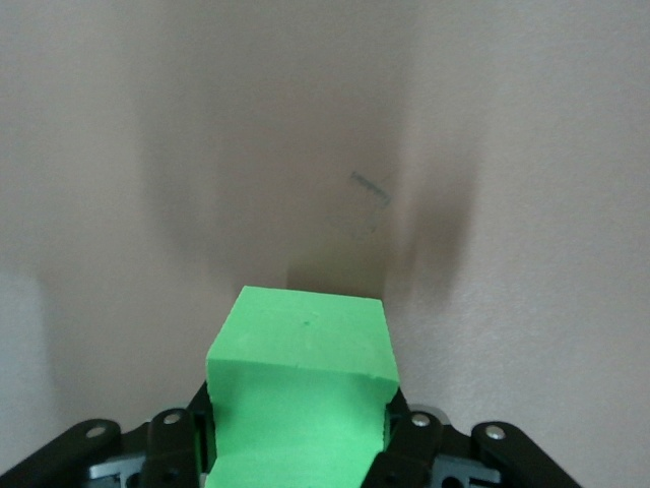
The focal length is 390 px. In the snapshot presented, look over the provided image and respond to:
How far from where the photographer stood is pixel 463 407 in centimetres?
18.3

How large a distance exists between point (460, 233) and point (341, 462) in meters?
0.10

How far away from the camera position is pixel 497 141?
15.2 cm

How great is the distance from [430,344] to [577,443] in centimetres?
8.0

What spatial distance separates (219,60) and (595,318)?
19.0 centimetres

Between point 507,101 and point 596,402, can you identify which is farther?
point 596,402

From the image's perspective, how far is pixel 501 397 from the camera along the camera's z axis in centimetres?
17.8

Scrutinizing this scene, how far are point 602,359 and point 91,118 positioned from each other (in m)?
0.25

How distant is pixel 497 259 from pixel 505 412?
0.239ft

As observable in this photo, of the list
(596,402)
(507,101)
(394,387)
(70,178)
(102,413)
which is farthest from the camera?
(102,413)

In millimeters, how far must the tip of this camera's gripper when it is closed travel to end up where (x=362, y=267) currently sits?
60

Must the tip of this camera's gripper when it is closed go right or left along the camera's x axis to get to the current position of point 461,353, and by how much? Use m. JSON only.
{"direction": "right", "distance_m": 0.070}

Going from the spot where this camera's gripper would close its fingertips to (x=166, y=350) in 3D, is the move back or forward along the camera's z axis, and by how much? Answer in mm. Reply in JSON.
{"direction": "forward", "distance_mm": 44}

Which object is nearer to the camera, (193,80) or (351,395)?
(351,395)

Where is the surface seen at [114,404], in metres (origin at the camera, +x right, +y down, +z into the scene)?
(-0.124, 0.090, 0.226)

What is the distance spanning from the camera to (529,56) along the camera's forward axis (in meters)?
0.14

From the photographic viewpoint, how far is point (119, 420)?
0.747 feet

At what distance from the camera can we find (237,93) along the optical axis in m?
0.17

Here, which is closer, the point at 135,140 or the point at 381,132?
the point at 381,132

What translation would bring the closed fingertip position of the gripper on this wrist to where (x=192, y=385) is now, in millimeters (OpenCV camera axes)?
(-63, 12, 47)

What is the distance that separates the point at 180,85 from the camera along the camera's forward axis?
0.17 meters

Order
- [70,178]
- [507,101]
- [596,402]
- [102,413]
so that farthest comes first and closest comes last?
[102,413], [70,178], [596,402], [507,101]

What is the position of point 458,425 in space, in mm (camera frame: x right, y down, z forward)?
(62, 84, 186)

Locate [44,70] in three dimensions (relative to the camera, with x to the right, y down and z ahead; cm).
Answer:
(-13.3, -8.3, 18.3)

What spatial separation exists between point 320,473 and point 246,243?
0.10 m

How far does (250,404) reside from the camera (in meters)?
0.13

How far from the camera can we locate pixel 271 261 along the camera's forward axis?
0.603 feet
